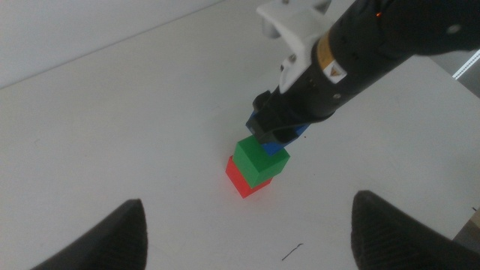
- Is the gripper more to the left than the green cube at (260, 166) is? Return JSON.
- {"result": true}
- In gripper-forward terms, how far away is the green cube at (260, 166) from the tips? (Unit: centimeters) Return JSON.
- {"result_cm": 27.8}
